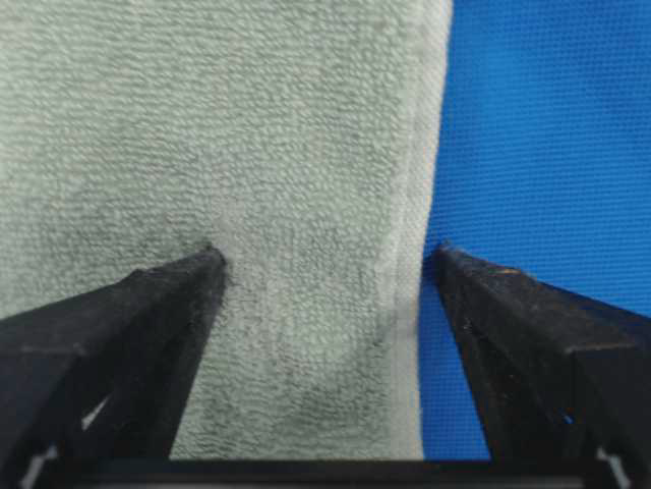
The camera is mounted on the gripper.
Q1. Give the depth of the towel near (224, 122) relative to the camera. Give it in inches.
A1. 6.0 inches

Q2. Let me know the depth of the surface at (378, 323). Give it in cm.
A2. 16.4 centimetres

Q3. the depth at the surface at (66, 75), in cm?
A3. 15.3 centimetres

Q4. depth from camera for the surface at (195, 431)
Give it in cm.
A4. 17.4 centimetres

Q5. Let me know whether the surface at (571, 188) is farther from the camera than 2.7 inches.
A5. Yes

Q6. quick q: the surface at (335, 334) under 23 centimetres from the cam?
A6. Yes

